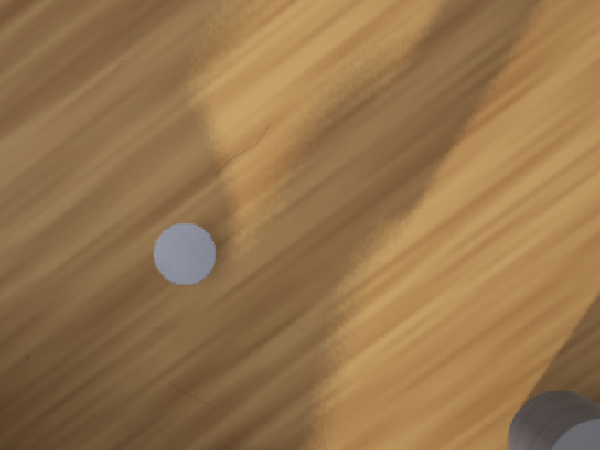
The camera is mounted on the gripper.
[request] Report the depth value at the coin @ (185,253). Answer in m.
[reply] I'd estimate 0.187 m.
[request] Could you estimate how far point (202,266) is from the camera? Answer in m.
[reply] Roughly 0.188 m.
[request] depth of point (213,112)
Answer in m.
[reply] Estimated at 0.189 m.
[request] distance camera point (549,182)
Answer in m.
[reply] About 0.194 m from the camera.
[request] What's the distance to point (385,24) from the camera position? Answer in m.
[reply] About 0.191 m.
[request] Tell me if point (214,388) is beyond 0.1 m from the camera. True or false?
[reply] true
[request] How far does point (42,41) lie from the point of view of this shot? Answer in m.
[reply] Depth: 0.187 m.
